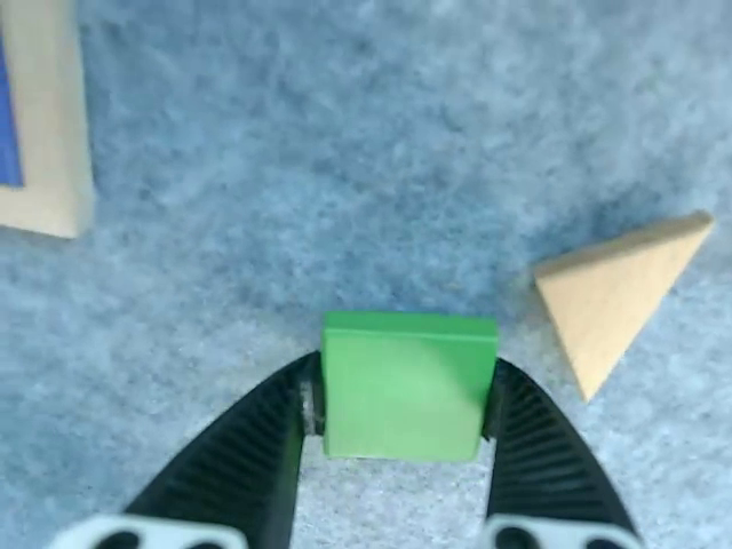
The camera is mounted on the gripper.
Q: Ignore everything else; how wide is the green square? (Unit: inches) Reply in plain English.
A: Maybe 1.4 inches.
